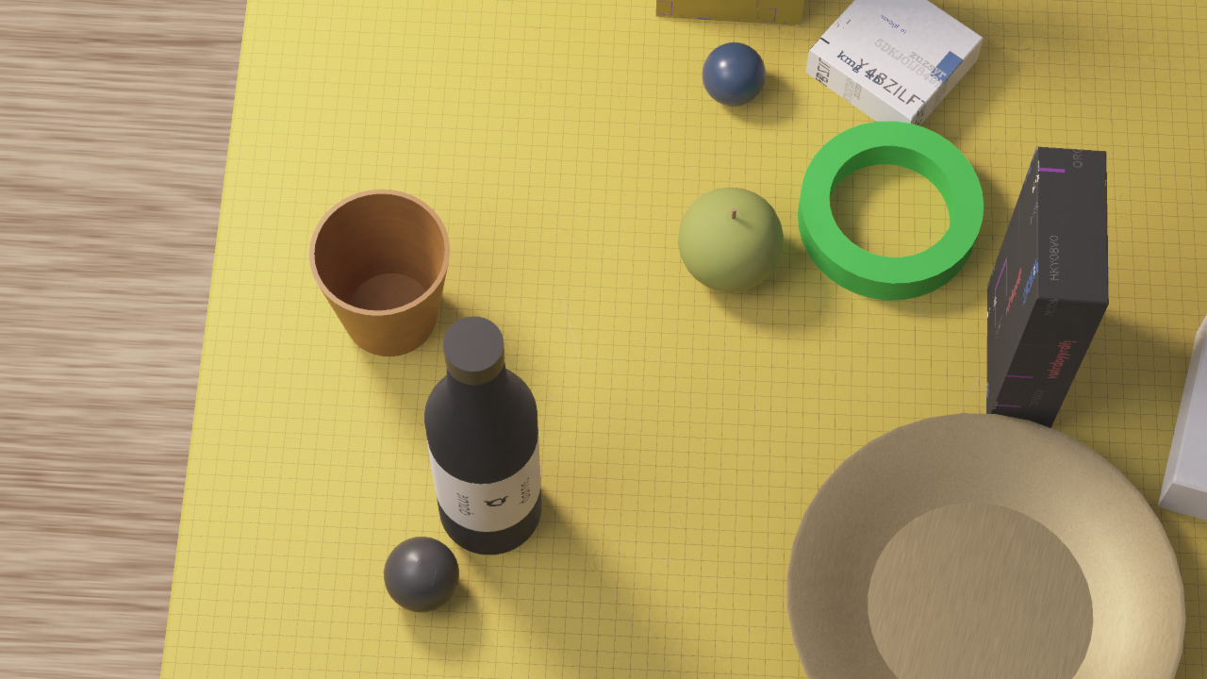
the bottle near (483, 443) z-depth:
1.2 meters
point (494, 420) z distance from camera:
1.2 meters
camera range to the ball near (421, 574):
1.3 meters
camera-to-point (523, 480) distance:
1.3 meters
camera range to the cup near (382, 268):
1.5 meters
